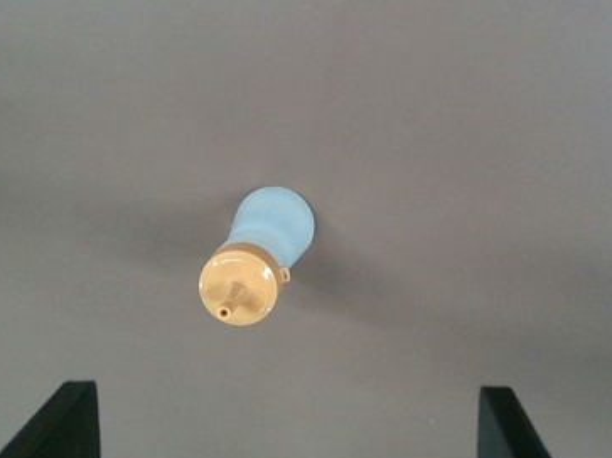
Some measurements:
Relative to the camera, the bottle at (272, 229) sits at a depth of 497 mm.
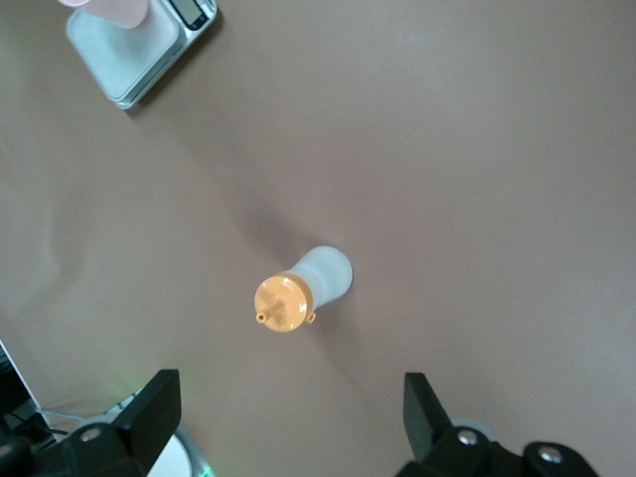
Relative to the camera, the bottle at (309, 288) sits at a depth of 369 mm.
